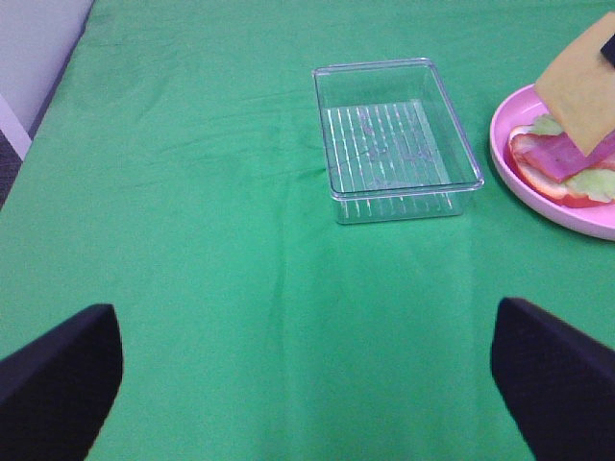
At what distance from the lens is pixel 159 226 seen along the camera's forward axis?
17.78 inches

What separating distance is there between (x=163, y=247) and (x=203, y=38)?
1.136 ft

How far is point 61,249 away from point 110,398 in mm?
369

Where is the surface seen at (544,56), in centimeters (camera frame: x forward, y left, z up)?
(60.1, -30.0, 19.3)

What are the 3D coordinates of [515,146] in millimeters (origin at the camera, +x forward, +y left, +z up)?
(460, -202, 61)

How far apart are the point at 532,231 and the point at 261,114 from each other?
310 mm

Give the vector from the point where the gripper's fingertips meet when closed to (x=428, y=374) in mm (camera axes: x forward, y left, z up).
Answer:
(235, -91, -91)

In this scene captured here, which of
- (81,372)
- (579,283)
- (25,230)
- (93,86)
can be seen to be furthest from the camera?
(93,86)

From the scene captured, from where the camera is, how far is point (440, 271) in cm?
41.0

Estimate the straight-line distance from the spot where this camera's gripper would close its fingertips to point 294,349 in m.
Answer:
0.262

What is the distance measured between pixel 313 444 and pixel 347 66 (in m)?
0.376

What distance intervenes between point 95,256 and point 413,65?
380 mm

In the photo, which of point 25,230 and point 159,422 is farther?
point 25,230

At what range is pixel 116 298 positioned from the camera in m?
0.405

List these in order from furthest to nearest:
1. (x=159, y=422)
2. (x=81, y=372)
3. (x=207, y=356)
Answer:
1. (x=207, y=356)
2. (x=159, y=422)
3. (x=81, y=372)

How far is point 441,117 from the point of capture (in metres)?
0.491

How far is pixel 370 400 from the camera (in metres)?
0.345

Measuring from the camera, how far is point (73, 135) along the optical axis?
1.760ft

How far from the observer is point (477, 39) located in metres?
0.629

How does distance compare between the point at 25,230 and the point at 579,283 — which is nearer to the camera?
the point at 579,283

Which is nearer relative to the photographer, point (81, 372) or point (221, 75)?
point (81, 372)

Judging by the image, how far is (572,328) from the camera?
10.1 centimetres

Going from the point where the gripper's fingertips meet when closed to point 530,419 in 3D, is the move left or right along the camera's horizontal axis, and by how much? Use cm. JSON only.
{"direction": "right", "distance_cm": 5.0}

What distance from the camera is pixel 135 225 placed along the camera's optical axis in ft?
1.488

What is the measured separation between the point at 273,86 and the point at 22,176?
0.960 feet

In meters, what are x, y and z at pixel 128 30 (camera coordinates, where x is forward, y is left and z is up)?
(0.673, 0.249, 0.252)

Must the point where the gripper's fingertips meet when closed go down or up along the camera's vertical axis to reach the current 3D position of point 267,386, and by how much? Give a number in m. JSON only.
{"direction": "down", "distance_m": 0.100}
